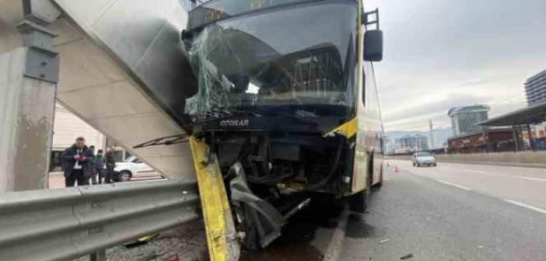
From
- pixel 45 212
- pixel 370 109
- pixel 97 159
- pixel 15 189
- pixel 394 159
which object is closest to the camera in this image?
pixel 45 212

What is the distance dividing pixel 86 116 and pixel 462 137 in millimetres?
65026

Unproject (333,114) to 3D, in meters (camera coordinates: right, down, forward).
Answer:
(0.61, -0.16, 3.35)

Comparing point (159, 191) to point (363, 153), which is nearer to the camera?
point (159, 191)

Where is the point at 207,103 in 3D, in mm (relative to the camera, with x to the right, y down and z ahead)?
(-724, -296, 3633)

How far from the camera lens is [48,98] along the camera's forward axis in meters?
2.56

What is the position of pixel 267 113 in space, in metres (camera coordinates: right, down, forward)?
(-0.05, -0.17, 3.43)

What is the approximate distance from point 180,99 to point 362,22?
7.91 ft

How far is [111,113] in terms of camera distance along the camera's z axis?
14.0ft

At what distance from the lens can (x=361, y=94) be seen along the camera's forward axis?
4.01 meters

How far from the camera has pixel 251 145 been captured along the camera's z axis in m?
3.59

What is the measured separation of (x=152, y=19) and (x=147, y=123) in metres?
1.34

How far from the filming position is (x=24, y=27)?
2.48 meters

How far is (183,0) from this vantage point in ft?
15.0

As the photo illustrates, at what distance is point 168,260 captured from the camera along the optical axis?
3.12 m

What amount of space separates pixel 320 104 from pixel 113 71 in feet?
7.09

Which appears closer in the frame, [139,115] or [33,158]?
[33,158]

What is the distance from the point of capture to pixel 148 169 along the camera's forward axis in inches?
781

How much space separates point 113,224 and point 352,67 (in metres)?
2.69

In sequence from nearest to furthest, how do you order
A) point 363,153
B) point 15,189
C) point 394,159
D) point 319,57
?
point 15,189
point 319,57
point 363,153
point 394,159

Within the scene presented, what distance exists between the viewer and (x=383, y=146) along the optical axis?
1016cm

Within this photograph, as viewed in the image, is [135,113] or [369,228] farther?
[369,228]

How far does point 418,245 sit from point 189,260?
276 centimetres
